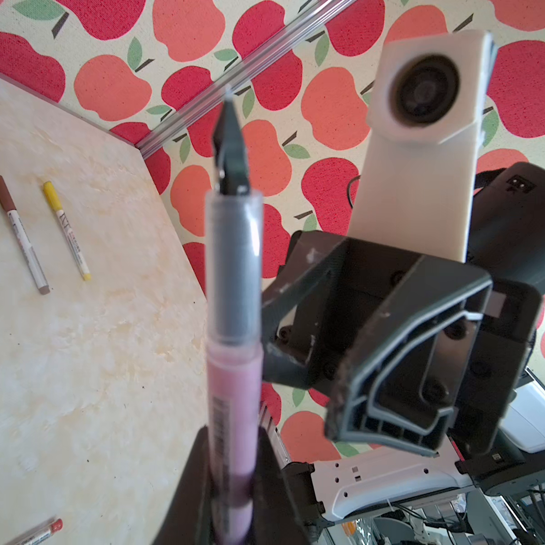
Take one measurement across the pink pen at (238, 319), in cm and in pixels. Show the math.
Real size ≈ 1.0 cm
Opposite edges: (207, 319), (260, 319)
Size in pixels = 260 - 207 = 53 px
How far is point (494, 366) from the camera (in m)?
0.120
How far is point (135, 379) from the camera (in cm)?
43.4
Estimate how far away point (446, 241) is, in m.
0.126
